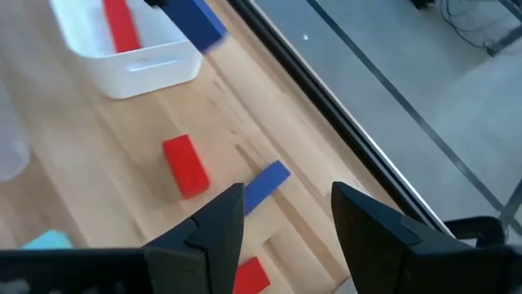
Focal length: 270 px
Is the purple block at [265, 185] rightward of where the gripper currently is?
no
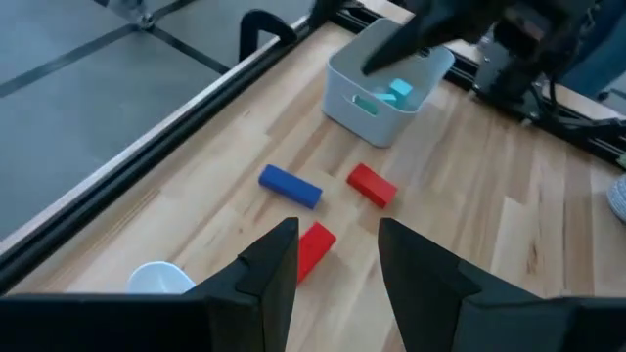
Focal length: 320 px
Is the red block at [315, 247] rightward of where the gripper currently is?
no
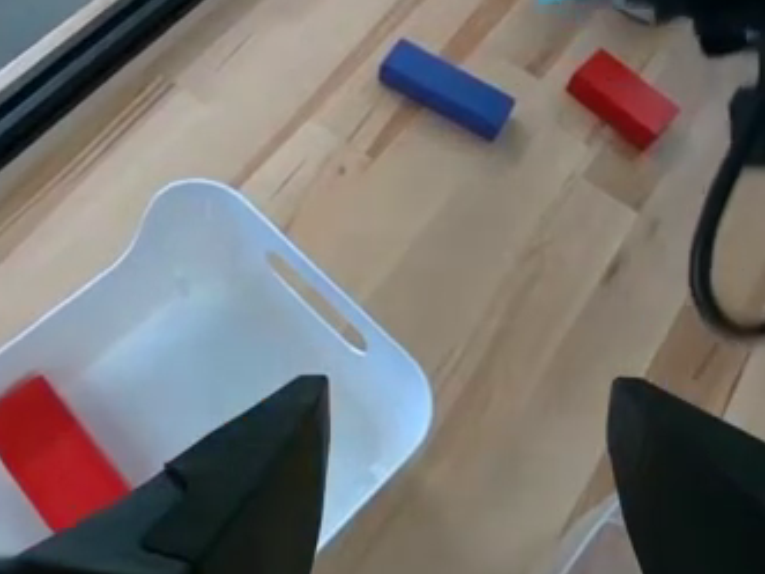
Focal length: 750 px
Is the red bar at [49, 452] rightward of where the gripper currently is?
no
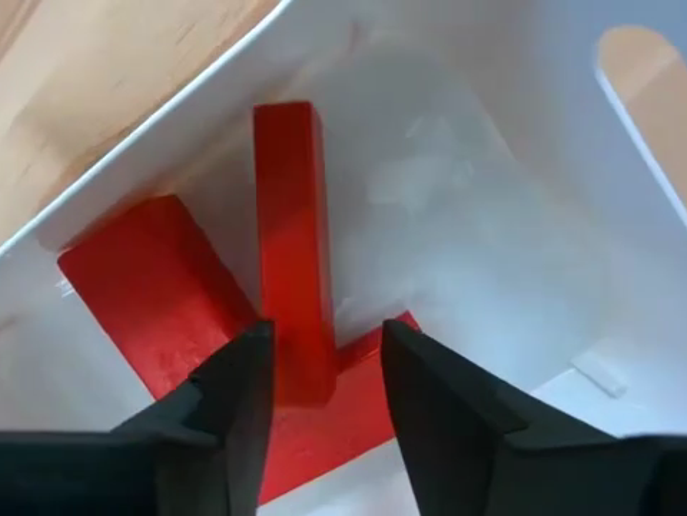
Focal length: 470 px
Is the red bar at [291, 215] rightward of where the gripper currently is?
no
